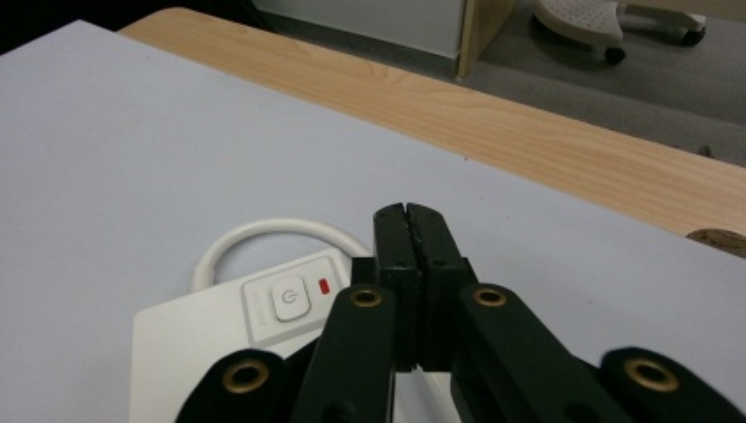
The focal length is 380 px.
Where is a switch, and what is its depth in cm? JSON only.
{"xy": [289, 288], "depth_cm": 14.8}
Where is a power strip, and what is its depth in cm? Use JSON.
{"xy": [263, 312], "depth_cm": 14.3}
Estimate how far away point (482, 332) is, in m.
0.060
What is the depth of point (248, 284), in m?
0.151
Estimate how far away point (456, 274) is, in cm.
7.5
